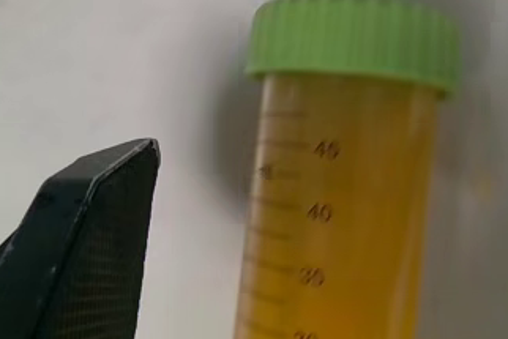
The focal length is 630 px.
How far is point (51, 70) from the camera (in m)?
0.141
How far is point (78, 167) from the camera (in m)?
0.082
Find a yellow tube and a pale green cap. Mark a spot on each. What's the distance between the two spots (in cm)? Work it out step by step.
Yellow tube: at (332, 254), depth: about 9.8 cm
Pale green cap: at (325, 33), depth: about 10.1 cm
Offset across the image: about 3.5 cm
Depth offset = 10.1 - 9.8 = 0.3 cm
Total distance = sqrt(offset across the image^2 + depth offset^2) = sqrt(3.5^2 + 0.3^2) = 3.5 cm
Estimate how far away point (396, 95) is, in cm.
10.0
